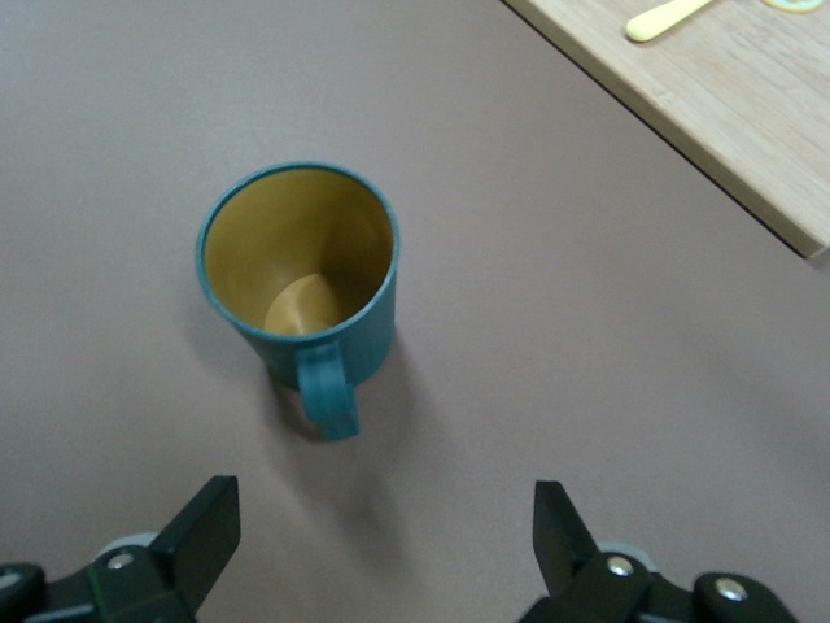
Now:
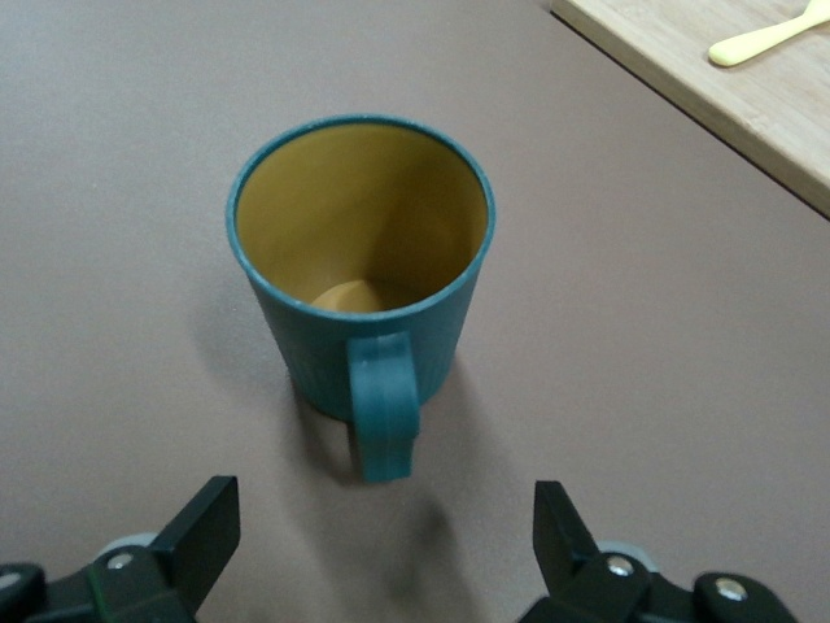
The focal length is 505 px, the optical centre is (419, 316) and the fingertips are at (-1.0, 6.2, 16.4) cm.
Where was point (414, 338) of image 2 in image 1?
[343, 344]
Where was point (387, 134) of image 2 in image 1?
[316, 175]
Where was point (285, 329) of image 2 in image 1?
[250, 342]
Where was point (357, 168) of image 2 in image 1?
[297, 199]
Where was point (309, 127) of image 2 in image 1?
[255, 177]
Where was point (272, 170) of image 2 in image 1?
[230, 212]
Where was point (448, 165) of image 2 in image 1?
[364, 196]
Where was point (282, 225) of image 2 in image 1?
[242, 249]
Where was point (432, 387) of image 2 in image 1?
[376, 361]
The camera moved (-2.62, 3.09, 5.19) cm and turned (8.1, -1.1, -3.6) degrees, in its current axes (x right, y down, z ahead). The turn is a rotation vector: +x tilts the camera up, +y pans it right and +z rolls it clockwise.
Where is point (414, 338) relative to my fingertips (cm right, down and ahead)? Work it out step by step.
In image 1: (343, 344)
Lens distortion: small
Without the rotation = (343, 344) rotated by (-8.1, 1.1, 3.6) degrees = (348, 412)
Shift in y = 412 − 338 = 74 px
Pixels from centre = 412 − 316 = 96 px
Depth = (focal length × move down − pixels from centre × move ahead) / shift = (505 × 3.09 − 96 × 5.19) / 74 = (1560.45 − 498.24) / 74 = 1062.21 / 74 = 14.4 cm
Right of the camera = (x − centre x) × depth / focal length = (414 − 419) × 14.4 / 505 = -0.1 cm
Down from the camera = (y − centre y) × depth / focal length = (338 − 316) × 14.4 / 505 = 0.6 cm
Offset = (right, down, depth) − fingertips = (-0.1, 0.6, 14.4) − (-1.0, 6.2, 16.4) = (0.9, -5.6, -2.0) cm
Between the fingers? no
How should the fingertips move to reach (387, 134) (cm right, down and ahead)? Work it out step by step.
In image 1: (316, 175)
Lens distortion: small
Without the rotation = (316, 175) rotated by (-8.1, 1.1, 3.6) degrees = (335, 244)
Shift in y = 244 − 134 = 110 px
Pixels from centre = 244 − 316 = -72 px
Depth = (focal length × move down − pixels from centre × move ahead) / shift = (505 × 3.09 − (-72) × 5.19) / 110 = (1560.45 − (-373.68)) / 110 = 1934.13 / 110 = 17.6 cm
Right of the camera = (x − centre x) × depth / focal length = (387 − 419) × 17.6 / 505 = -1.1 cm
Down from the camera = (y − centre y) × depth / focal length = (134 − 316) × 17.6 / 505 = -6.3 cm
Offset = (right, down, depth) − fingertips = (-1.1, -6.3, 17.6) − (-1.0, 6.2, 16.4) = (-0.1, -12.5, 1.2) cm
Between the fingers? no
